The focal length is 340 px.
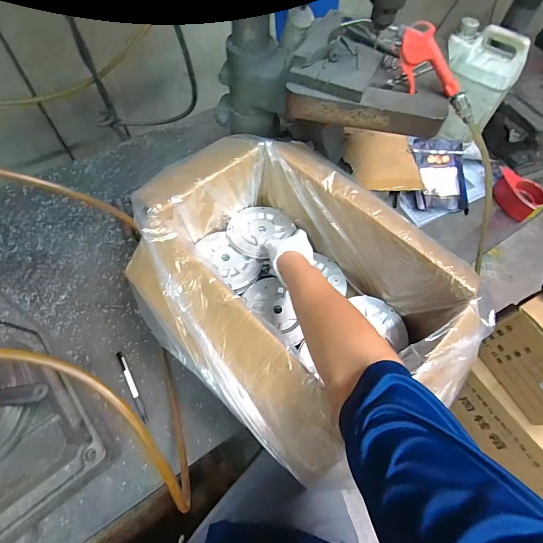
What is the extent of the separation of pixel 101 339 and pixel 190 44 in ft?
2.779

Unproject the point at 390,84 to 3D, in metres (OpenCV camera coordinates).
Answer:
(0.195, -0.307, 0.564)

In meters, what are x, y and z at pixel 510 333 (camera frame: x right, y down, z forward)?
(0.539, 0.140, 0.774)

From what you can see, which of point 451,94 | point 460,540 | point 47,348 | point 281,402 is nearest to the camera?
point 460,540

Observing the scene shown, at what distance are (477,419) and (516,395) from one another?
7.30 inches

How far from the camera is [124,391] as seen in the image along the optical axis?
2.000 feet

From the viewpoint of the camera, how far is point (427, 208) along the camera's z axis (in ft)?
2.675

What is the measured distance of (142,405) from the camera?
59.5 centimetres

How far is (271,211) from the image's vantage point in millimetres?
720

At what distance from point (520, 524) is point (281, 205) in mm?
605

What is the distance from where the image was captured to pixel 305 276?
47.7 cm

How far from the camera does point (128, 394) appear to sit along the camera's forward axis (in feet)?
1.985

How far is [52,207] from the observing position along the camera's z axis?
0.806 m

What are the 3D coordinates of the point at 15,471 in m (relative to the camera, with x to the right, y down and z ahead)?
(-0.362, 0.284, 0.485)

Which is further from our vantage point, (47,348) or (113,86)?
(113,86)

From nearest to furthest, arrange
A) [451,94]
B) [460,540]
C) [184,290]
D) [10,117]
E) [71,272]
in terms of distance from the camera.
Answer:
1. [460,540]
2. [184,290]
3. [451,94]
4. [71,272]
5. [10,117]

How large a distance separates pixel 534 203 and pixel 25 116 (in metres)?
1.275

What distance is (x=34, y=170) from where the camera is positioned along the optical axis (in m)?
0.941

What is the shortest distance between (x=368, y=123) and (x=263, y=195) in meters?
0.251

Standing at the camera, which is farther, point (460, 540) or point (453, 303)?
point (453, 303)

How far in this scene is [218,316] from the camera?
1.560 feet

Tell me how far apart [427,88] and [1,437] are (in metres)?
0.861

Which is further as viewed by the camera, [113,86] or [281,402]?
[113,86]
